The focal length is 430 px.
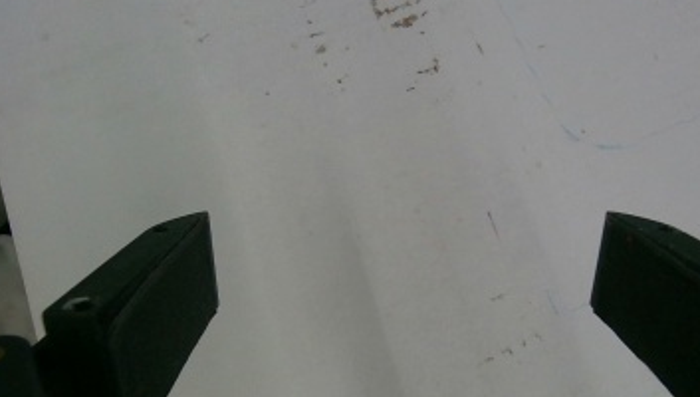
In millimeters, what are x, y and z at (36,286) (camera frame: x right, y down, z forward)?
(-156, 44, 218)

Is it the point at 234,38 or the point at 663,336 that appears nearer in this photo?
the point at 663,336

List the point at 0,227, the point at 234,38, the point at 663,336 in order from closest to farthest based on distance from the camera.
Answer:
the point at 663,336, the point at 234,38, the point at 0,227

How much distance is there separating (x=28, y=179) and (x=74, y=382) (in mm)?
216

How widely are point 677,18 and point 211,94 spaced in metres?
0.29

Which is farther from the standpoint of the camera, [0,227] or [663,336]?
[0,227]

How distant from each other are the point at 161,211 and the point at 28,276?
0.232ft

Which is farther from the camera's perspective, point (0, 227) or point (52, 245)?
point (0, 227)

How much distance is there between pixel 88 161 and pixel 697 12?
1.242ft

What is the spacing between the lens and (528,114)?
250mm

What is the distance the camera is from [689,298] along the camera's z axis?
0.07m

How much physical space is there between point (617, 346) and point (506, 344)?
2.39 inches

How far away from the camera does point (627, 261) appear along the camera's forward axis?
3.32 inches

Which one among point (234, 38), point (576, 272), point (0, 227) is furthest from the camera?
point (0, 227)

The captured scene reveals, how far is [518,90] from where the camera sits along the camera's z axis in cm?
25.3

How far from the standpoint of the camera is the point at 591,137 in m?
0.25

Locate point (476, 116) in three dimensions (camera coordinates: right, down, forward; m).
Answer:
(0.074, -0.048, 0.248)

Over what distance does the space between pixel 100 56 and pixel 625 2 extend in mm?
321

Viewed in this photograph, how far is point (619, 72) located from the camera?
25.8 centimetres

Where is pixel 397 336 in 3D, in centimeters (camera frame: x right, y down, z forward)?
(2.5, 7.1, 21.9)

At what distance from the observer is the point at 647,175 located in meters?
0.24

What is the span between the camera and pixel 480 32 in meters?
0.26

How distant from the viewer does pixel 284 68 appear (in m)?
0.25
